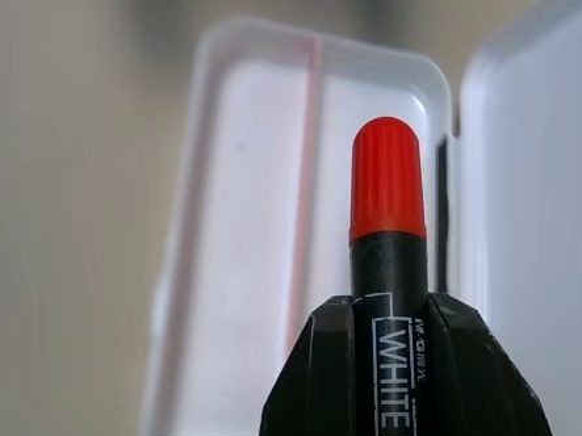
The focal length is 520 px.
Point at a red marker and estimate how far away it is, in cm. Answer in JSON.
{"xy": [385, 218], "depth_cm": 11.6}
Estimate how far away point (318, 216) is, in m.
0.174
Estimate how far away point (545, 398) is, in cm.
14.3
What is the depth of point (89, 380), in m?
0.149
